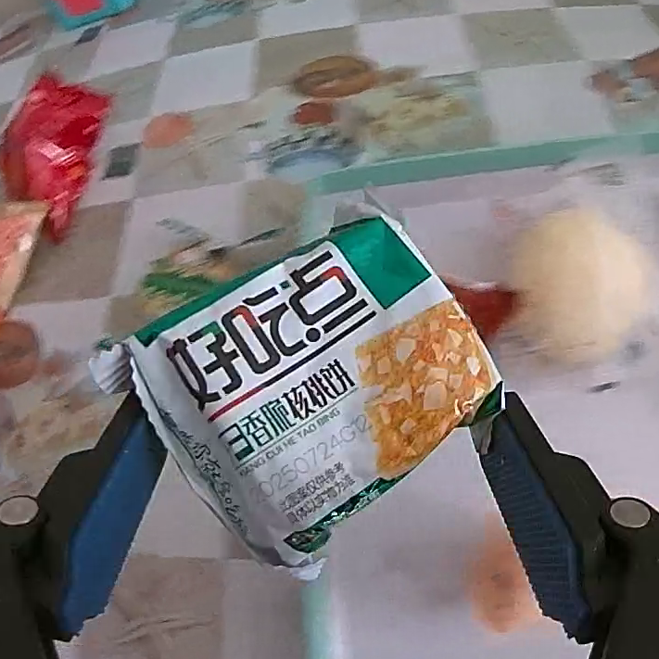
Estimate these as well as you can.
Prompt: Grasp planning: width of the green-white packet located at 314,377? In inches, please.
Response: 2.4 inches

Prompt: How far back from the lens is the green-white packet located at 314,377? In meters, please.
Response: 0.102 meters

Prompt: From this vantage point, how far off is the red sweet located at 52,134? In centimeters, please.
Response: 28.6 centimeters

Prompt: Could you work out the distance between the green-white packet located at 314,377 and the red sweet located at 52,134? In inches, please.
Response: 9.8 inches

